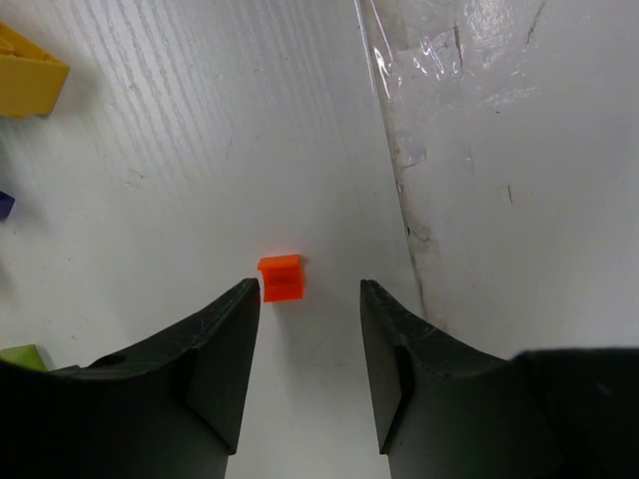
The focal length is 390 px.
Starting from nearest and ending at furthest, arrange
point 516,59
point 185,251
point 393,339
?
point 393,339 → point 516,59 → point 185,251

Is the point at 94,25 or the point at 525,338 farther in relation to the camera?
the point at 525,338

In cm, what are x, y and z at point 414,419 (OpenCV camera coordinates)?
(1.5, 2.9, 6.5)

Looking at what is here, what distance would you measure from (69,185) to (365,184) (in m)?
0.113

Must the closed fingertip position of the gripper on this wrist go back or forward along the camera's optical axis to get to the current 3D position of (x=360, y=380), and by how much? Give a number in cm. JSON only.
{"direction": "forward", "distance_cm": 2.7}

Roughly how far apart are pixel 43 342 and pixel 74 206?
69 millimetres

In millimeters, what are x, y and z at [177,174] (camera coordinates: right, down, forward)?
(-54, -27, 146)

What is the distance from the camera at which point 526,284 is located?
157 millimetres

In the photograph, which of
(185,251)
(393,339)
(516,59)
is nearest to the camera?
(393,339)

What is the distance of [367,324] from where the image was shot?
0.120m

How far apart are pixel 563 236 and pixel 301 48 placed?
119 millimetres

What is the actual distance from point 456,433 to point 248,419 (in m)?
0.155

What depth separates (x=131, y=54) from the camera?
133 millimetres

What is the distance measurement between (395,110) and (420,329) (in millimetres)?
80

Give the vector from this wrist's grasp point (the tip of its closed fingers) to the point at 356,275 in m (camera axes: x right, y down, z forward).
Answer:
(0.020, -0.004, 0.009)

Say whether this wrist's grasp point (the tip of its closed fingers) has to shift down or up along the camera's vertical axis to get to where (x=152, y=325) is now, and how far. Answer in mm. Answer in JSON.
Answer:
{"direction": "down", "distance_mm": 19}

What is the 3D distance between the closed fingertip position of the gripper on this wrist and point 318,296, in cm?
1.5

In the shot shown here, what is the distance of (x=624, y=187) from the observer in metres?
0.141

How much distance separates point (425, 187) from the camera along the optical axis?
14.5 centimetres

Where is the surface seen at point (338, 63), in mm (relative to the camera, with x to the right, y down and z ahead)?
(6, -62, 132)

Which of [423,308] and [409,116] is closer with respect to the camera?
[409,116]

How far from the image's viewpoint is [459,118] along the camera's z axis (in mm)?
136

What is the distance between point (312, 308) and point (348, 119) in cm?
7.7

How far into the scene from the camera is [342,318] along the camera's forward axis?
16.6 centimetres

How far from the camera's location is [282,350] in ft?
0.563

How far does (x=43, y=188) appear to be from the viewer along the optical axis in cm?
14.9

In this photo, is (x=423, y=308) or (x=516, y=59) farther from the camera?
(x=423, y=308)
